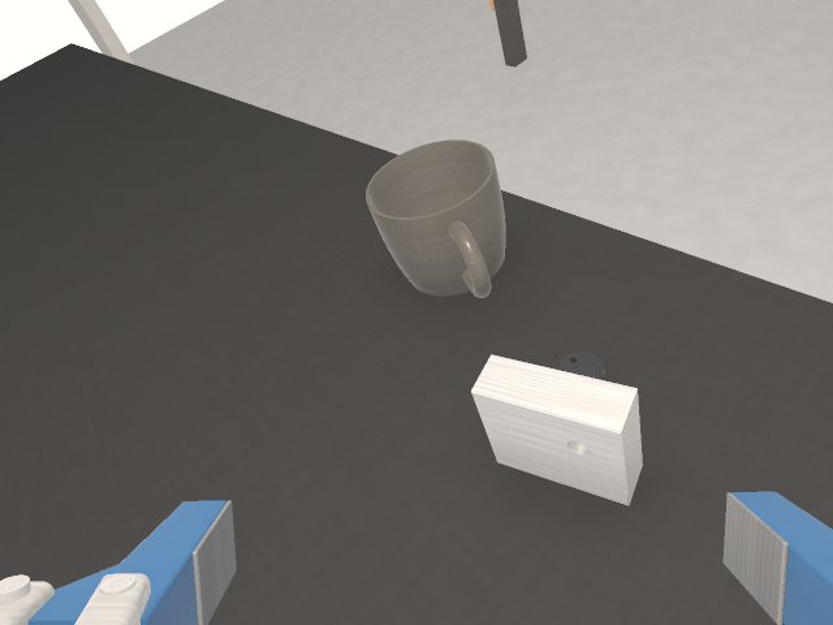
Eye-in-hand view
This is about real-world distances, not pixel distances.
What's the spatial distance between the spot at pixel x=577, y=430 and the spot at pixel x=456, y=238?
about 13.7 centimeters
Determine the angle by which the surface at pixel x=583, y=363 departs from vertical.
about 89°
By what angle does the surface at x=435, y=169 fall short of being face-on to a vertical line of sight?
about 89°
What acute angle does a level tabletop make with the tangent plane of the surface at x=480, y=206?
about 89°
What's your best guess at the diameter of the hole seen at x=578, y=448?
about 1.0 centimeters
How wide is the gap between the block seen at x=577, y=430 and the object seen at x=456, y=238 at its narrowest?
about 7.1 centimeters
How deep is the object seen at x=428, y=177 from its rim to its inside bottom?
about 6.7 centimeters
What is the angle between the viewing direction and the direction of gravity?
about 48°
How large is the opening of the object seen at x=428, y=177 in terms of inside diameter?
about 7.8 centimeters
